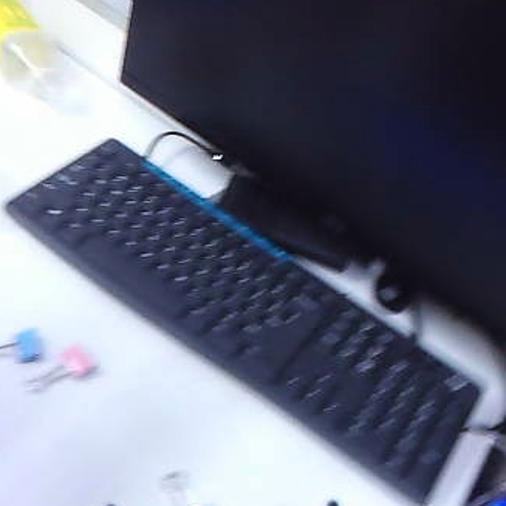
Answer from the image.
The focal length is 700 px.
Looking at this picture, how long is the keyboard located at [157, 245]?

0.43 m

